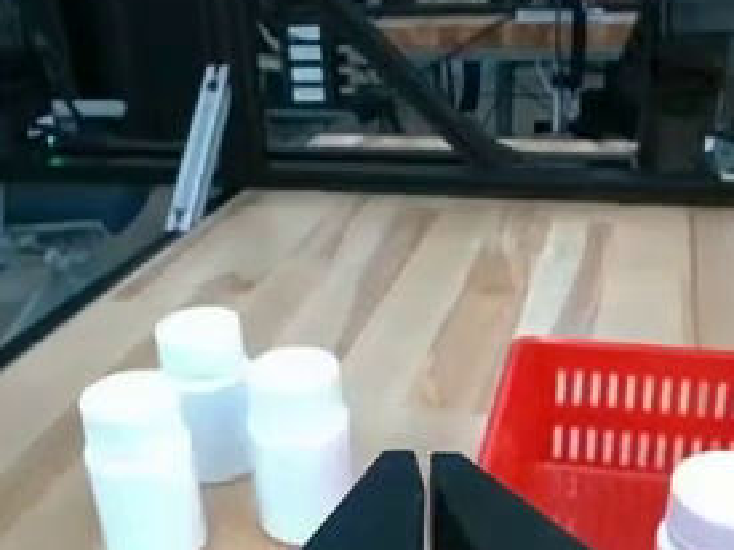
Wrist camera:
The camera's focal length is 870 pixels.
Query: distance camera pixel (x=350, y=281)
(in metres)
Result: roughly 0.583 metres
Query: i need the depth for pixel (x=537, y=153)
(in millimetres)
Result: roughly 763 millimetres
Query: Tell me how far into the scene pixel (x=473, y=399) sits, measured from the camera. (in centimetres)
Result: roughly 43.5 centimetres
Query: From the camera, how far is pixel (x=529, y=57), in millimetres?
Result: roughly 1692 millimetres
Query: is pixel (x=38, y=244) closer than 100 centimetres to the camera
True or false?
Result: false
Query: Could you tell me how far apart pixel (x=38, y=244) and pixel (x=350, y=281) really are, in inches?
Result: roughly 67.1 inches
